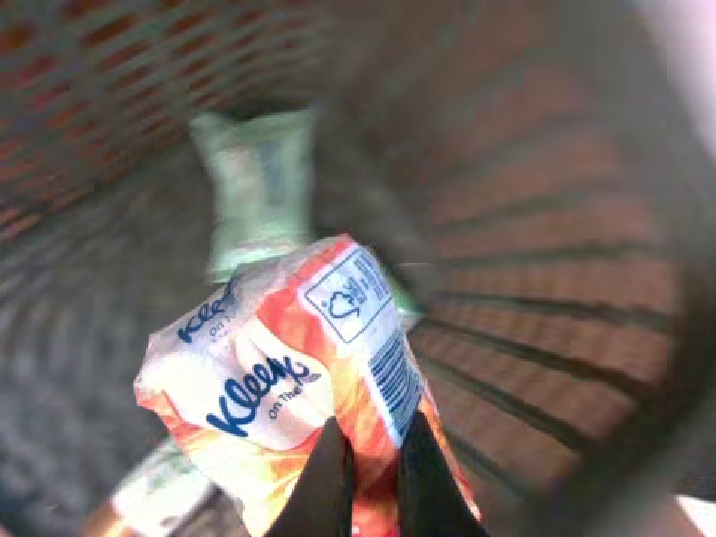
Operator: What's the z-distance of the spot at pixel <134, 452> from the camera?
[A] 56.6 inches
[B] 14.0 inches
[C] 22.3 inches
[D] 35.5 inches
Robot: [B]
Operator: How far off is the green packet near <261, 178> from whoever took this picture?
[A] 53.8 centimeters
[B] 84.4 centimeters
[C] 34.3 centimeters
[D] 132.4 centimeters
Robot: [C]
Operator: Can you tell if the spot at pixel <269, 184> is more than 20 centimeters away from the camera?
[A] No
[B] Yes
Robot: [B]
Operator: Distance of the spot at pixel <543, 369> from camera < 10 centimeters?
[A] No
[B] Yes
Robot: [A]
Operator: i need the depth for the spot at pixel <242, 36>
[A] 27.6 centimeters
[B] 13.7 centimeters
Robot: [A]
